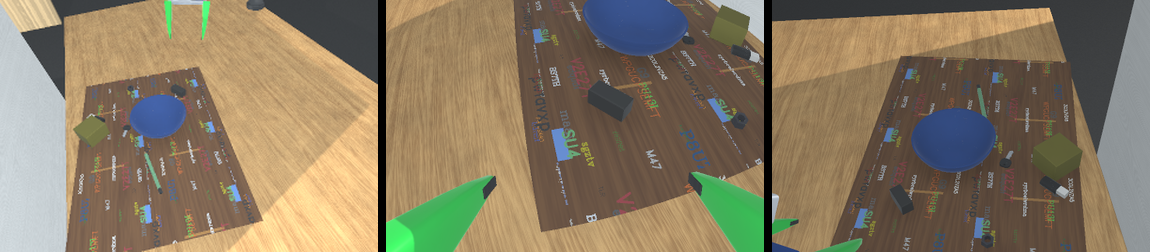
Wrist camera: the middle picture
Input: wrist camera vertical offset from the tool axis to the block located at (610, 100)
(in meters) Tell me briefly.
Output: Roughly 0.024 m up.
Input: what correction lines the end effector up with the bowl? horizontal and vertical
(in meters) Tell me briefly.
Output: 0.074 m to the right and 0.139 m up, roughly.
Input: Along the gripper frame's vertical axis, how far is the key from where the gripper points? (in meters) Tell me briefly.
Output: Just 0.109 m up.
Input: what is distance of the nut to the camera
(in meters) Tell me briefly.
Output: 0.301 m.
Input: To grab the key, do I steer left or right? Answer in a sentence.
Output: For the key, it's right.
Input: Does the plug lie closer than 0.8 m to the tips of the claw? Answer yes or no.
Output: yes
Input: tcp to the key along the approach axis, how far
(in meters) Tell me briefly.
Output: Estimated 0.296 m.
